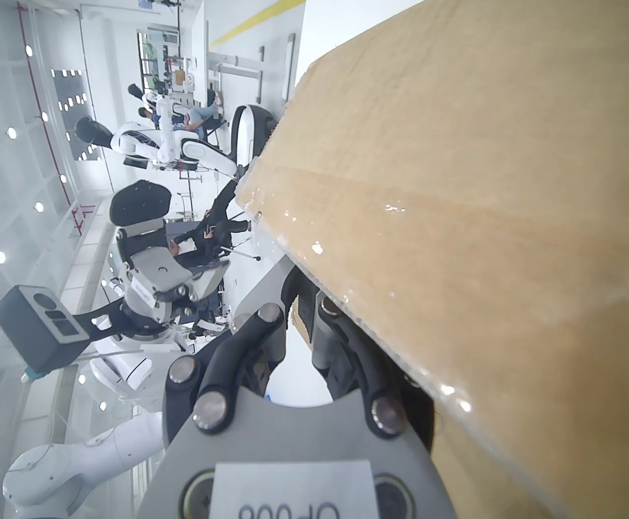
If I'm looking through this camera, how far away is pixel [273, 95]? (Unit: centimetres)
around 205.4 centimetres

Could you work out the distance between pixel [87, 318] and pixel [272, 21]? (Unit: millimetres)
around 2682 millimetres

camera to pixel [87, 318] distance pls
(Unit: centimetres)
around 22.5 centimetres

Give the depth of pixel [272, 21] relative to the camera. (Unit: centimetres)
around 193.3 centimetres

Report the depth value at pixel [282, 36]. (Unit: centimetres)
around 181.0 centimetres

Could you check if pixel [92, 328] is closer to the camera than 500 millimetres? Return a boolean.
true

